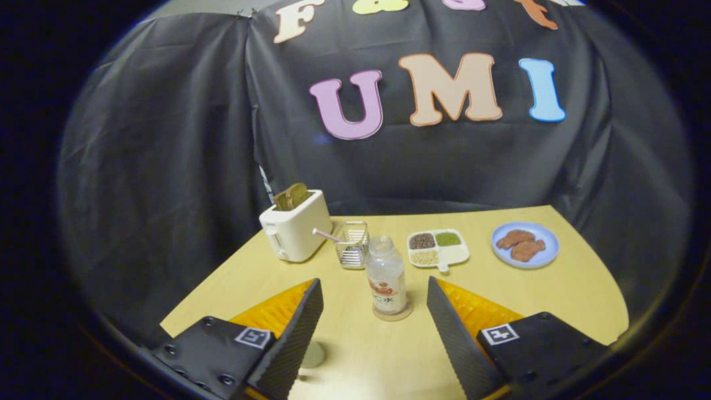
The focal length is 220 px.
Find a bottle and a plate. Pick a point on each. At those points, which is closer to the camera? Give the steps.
Bottle: pixel (386, 275), depth: about 31.0 cm
Plate: pixel (525, 244), depth: about 46.3 cm
Comparison: 31.0 < 46.3
Closer to the camera: bottle
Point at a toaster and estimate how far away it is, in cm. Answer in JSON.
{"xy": [295, 225], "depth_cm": 55.0}
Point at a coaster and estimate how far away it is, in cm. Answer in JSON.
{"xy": [393, 313], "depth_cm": 35.6}
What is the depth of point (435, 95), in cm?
66.4
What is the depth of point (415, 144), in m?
0.776
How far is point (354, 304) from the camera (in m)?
0.404
